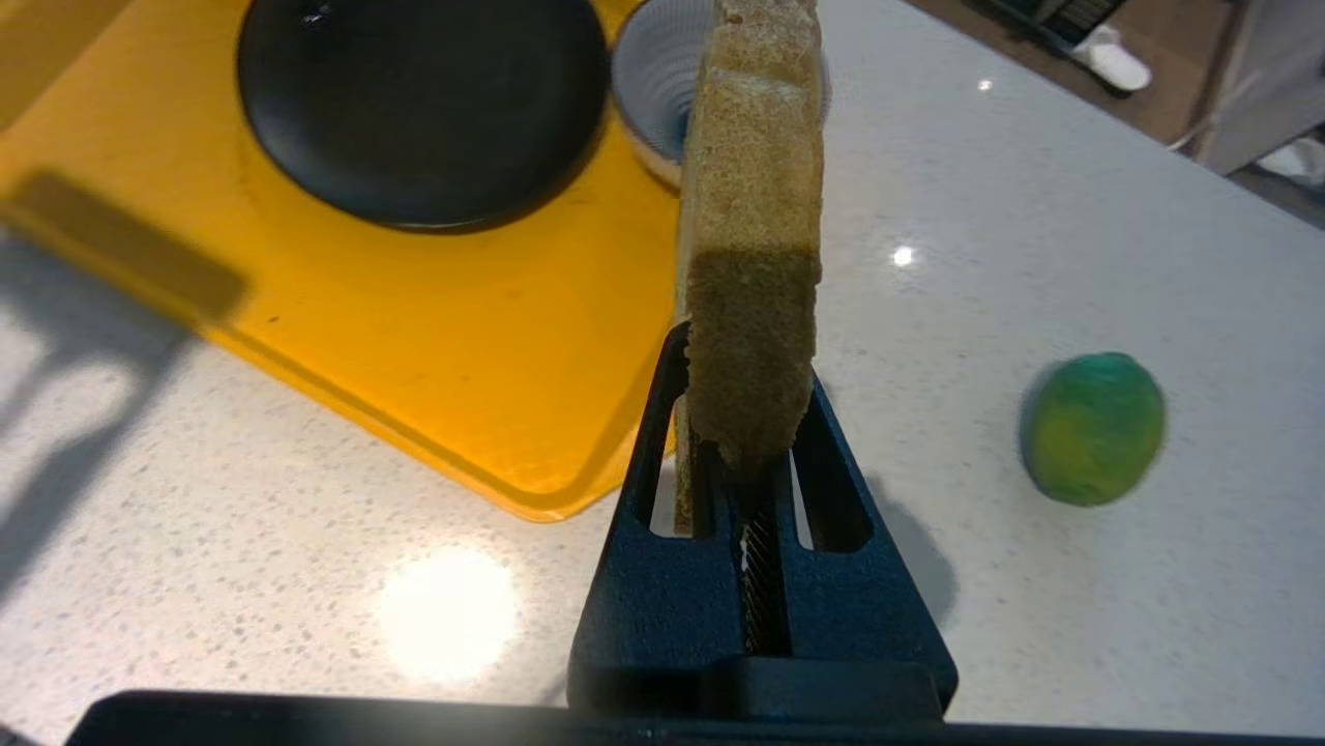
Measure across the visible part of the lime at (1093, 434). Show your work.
Physical size ≈ 7.9 cm
Edge pixels: (1093, 353), (1093, 506)
Size in the image = 506 - 353 = 153 px
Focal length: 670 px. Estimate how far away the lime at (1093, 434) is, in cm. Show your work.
Depth = focal length × physical size / size in the image = 670 × 7.9 / 153 = 34.6 cm
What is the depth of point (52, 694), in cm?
30.3
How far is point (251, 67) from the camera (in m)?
0.362
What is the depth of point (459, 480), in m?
0.336
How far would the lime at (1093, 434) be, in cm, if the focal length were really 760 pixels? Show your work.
Depth = focal length × physical size / size in the image = 760 × 7.9 / 153 = 39.2 cm
